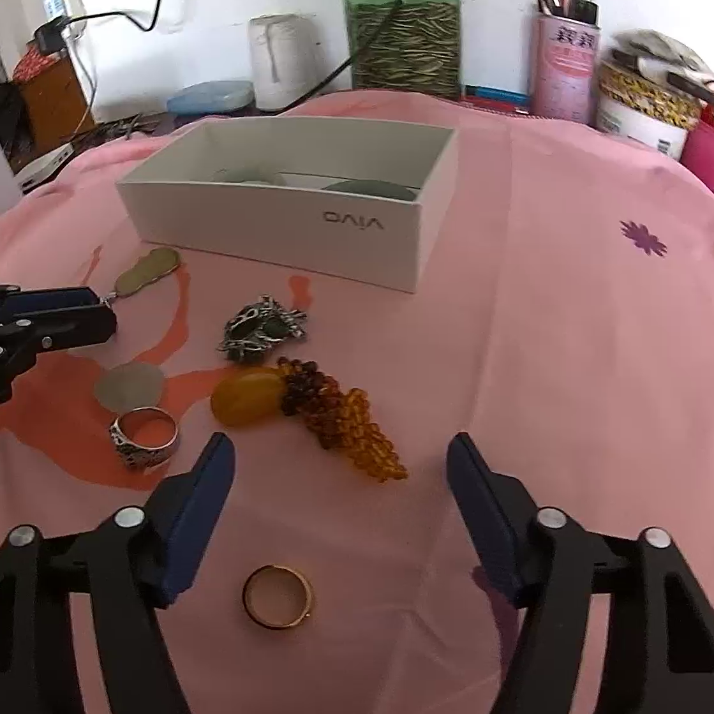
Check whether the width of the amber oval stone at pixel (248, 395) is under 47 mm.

Yes.

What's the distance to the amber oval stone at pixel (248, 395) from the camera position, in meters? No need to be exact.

0.13 m.

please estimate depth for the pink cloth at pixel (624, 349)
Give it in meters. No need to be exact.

0.14 m.

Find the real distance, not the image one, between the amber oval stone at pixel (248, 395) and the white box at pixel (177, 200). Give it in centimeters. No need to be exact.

12 cm.

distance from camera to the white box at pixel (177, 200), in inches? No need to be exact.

7 in.

